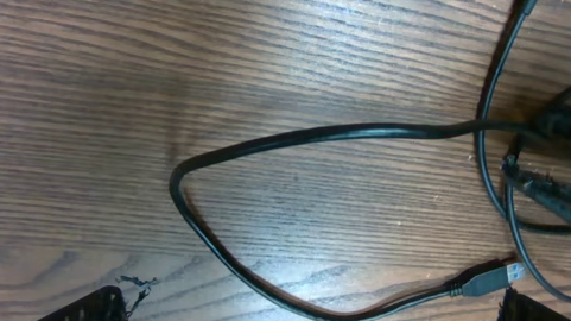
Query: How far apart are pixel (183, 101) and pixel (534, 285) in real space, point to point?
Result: 235 millimetres
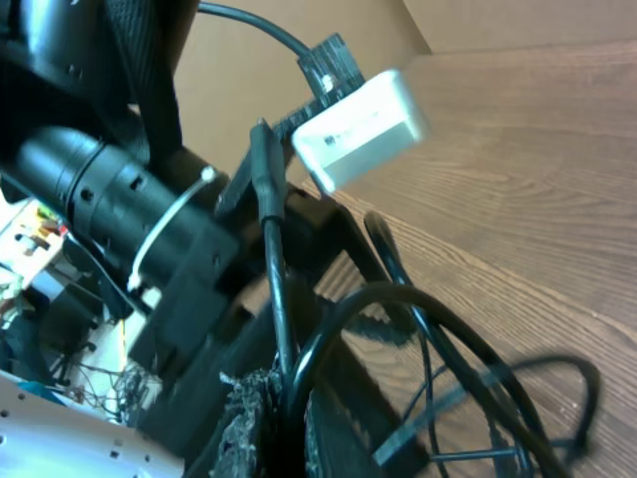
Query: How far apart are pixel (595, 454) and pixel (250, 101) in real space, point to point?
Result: 801 millimetres
